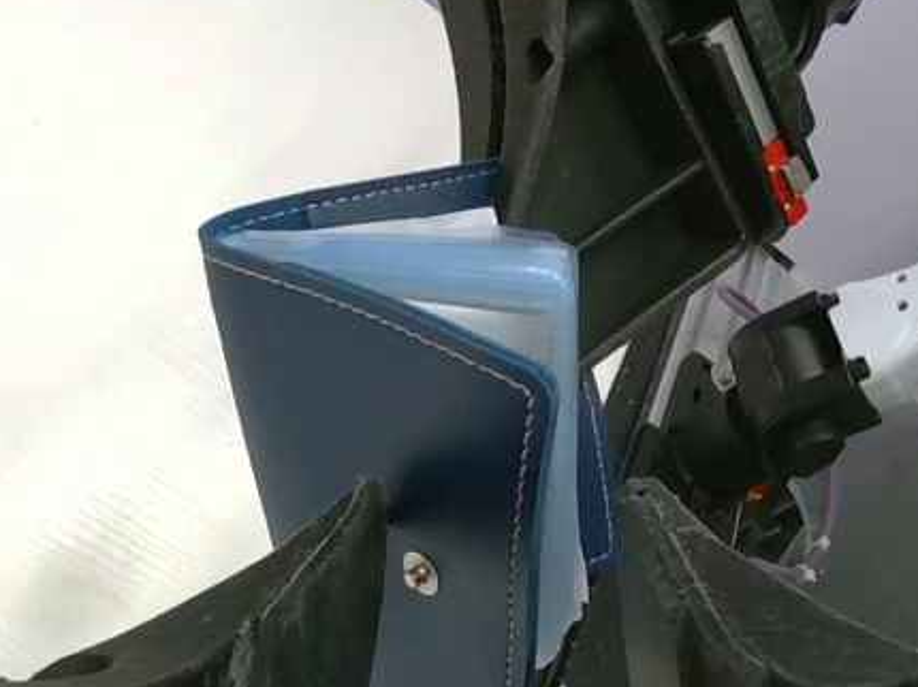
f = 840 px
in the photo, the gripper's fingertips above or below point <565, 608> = above
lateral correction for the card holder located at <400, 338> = left
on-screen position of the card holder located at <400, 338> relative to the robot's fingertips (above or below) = above
